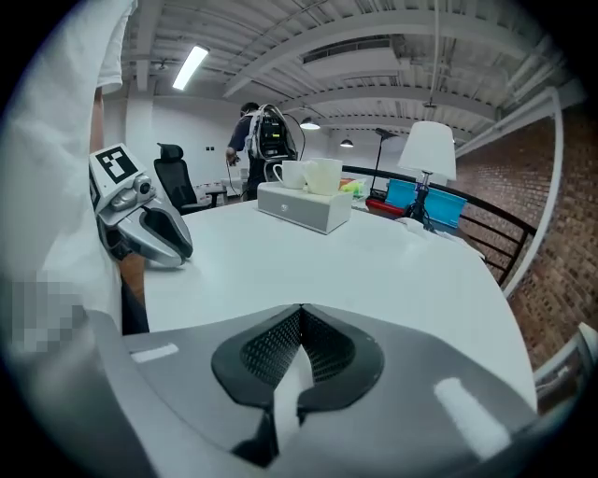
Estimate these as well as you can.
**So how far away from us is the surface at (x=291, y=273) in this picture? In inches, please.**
7.6 inches.

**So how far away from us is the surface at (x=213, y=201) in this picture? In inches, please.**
56.0 inches.

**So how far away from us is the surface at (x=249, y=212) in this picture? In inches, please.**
16.1 inches.

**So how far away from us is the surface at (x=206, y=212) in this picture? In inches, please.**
15.6 inches.

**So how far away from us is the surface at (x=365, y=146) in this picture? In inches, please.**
176.9 inches.

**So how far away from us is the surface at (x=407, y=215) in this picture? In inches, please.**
18.1 inches.

